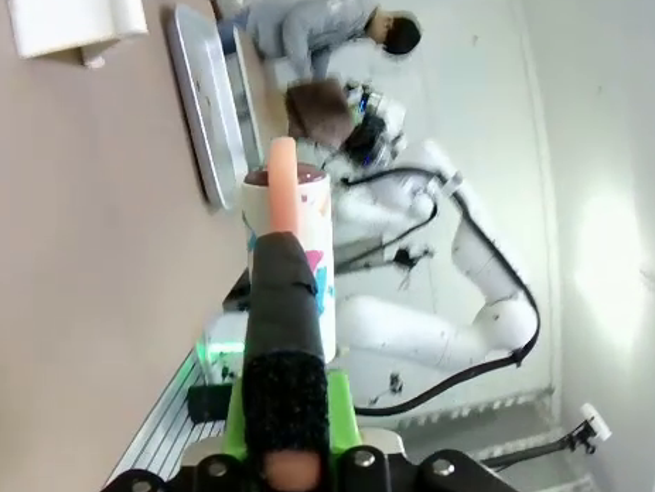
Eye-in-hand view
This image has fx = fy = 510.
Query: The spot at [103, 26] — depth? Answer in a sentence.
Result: Judging by eye, the spot at [103, 26] is 38 cm from the camera.
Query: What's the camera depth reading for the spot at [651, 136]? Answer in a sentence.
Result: The z-distance from the camera to the spot at [651, 136] is 238 cm.
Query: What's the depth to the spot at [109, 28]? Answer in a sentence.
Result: The distance from the camera to the spot at [109, 28] comes out to 38 cm.
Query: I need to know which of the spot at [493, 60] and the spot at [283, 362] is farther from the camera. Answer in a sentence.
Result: Looking at the spot at [493, 60] and the spot at [283, 362], the one further back is the spot at [493, 60].
